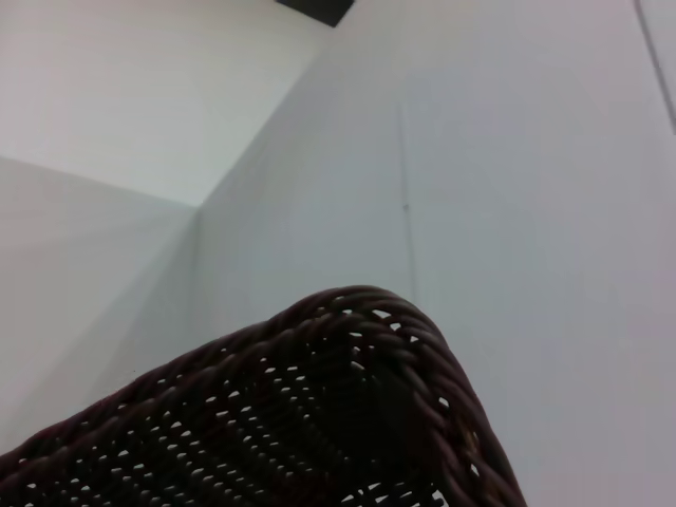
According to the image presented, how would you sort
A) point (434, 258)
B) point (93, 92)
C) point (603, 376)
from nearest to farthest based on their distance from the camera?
1. point (603, 376)
2. point (434, 258)
3. point (93, 92)

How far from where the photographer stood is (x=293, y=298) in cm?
106.9

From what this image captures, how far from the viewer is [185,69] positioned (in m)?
1.650

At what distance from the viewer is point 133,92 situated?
5.170ft

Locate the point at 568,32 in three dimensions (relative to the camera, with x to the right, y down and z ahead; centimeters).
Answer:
(22.6, -22.6, 65.4)

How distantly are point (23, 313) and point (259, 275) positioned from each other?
470 millimetres

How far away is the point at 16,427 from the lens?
116.9 cm

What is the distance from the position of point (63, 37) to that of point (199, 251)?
595 mm

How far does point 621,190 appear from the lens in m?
0.545

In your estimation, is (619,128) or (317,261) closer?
(619,128)

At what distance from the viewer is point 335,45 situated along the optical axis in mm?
1219

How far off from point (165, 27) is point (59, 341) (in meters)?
0.848

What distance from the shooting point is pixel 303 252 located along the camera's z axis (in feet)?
3.553

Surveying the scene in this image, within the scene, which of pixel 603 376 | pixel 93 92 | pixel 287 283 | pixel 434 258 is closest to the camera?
pixel 603 376

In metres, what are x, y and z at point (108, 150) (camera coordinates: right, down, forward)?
(-0.557, -0.246, 1.516)

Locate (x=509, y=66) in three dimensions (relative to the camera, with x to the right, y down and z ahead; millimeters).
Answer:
(185, -213, 725)

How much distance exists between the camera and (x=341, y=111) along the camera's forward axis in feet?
3.617

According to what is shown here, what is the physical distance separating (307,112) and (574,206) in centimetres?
75.1

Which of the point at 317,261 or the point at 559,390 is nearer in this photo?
the point at 559,390

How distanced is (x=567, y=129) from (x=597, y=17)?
0.113 meters

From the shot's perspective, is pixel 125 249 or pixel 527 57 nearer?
pixel 527 57

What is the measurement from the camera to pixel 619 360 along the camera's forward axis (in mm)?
505

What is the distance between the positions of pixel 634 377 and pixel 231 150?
4.322 ft
